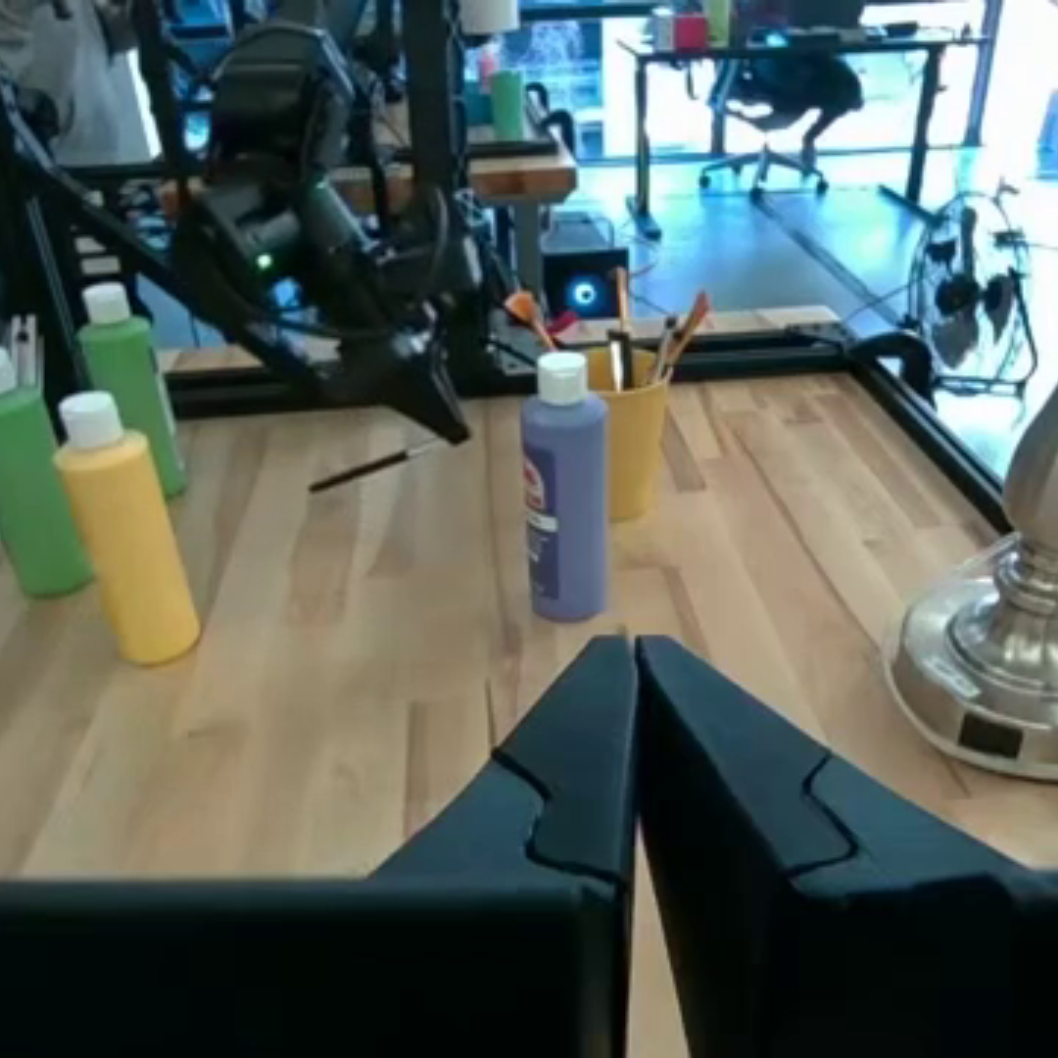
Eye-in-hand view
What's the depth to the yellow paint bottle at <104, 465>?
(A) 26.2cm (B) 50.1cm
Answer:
B
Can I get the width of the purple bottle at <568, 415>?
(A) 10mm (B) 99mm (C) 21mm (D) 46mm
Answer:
D
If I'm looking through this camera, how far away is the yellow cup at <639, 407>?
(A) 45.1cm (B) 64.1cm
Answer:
B
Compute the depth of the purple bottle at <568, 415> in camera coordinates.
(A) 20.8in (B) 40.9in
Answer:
A
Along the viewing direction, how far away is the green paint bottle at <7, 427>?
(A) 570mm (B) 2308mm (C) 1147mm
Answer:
A
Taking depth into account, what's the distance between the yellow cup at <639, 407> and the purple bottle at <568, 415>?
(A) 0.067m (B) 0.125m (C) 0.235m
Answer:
B
